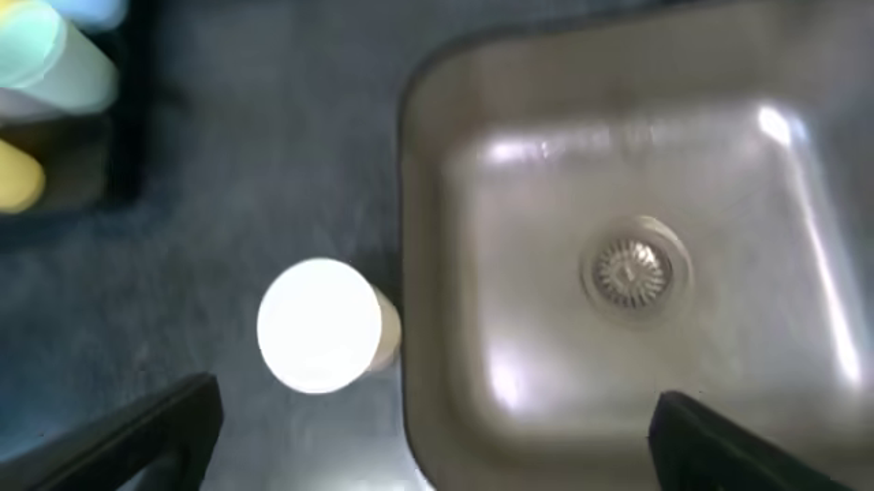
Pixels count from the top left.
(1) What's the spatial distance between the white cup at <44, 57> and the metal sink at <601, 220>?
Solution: 471 millimeters
